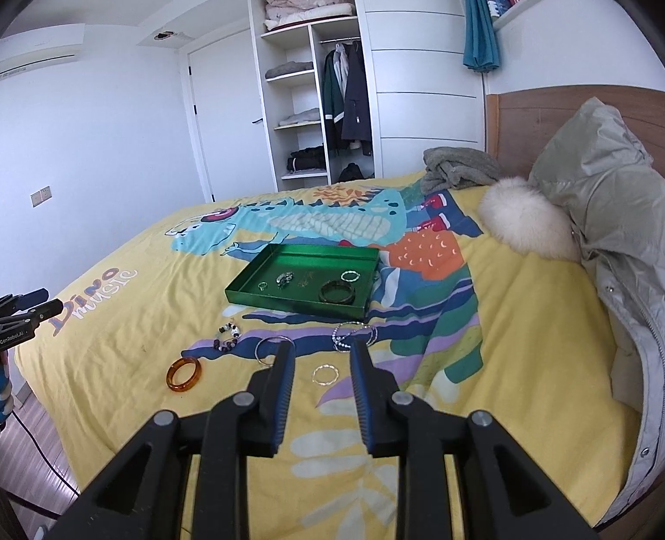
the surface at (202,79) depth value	194 centimetres.
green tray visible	Yes.
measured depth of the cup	Cup not found.
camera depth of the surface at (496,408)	21 centimetres.
